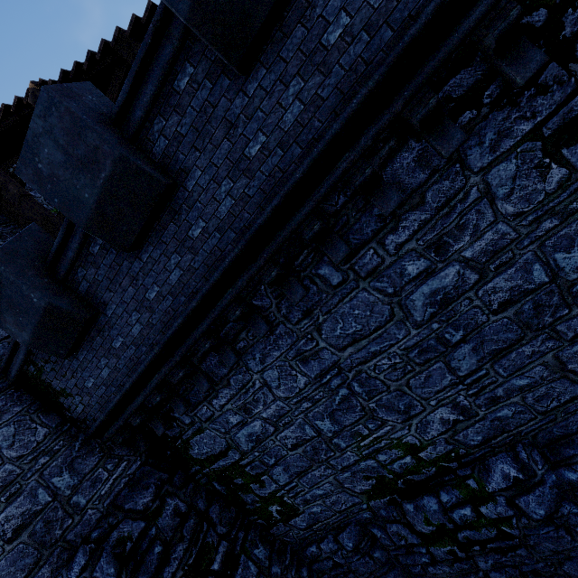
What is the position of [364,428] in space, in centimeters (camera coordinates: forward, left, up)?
(591, -154, -285)

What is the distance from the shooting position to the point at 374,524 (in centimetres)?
688

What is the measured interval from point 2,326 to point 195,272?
393cm

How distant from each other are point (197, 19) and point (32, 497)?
8.68m

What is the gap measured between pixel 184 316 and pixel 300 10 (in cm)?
445

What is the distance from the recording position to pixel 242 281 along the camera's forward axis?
4.68 m

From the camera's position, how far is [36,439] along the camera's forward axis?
253 inches

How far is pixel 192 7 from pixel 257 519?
1033cm

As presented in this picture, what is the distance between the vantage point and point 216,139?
12.7 ft

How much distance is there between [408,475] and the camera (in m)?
6.16

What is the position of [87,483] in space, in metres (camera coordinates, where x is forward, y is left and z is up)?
(6.49, 4.53, -4.37)

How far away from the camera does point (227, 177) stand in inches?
159

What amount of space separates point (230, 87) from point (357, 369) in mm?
4857

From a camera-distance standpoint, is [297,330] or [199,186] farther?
[297,330]

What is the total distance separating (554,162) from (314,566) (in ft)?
33.3

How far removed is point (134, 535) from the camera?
242 inches

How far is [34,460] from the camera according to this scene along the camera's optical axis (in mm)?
6199

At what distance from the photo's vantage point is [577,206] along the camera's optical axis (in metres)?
3.81

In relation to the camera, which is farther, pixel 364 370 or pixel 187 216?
pixel 364 370

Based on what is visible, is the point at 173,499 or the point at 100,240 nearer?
the point at 100,240

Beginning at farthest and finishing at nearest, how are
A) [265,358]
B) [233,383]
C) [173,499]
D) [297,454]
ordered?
[173,499], [297,454], [233,383], [265,358]

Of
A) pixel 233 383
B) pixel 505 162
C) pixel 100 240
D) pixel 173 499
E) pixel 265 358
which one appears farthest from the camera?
pixel 173 499

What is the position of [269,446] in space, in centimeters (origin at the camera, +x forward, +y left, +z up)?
(664, 45, -362)
